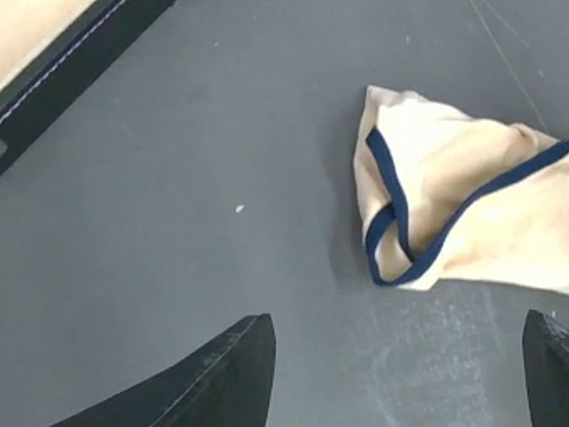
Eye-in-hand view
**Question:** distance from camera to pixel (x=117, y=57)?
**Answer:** 31.0 cm.

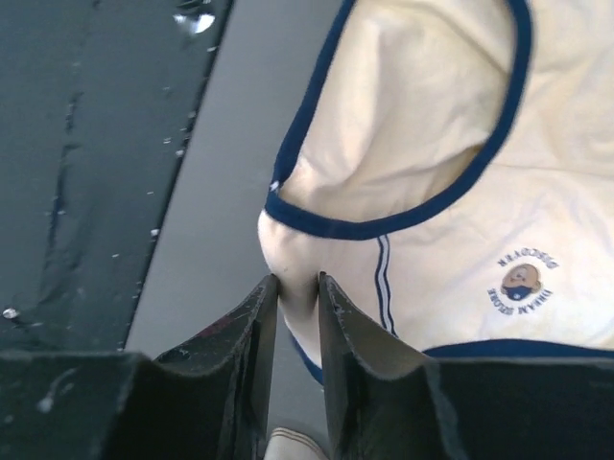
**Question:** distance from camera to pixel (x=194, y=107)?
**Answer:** 19.8 cm.

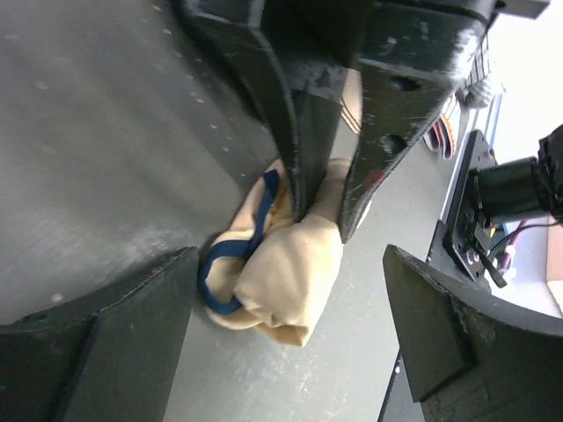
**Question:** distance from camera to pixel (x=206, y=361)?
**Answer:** 15.0 cm.

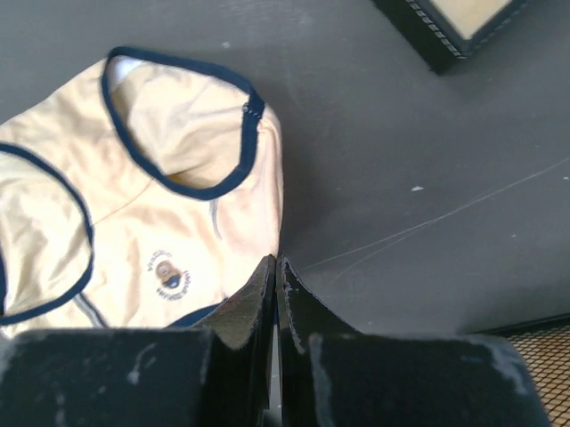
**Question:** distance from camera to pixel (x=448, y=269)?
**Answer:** 23.6 cm.

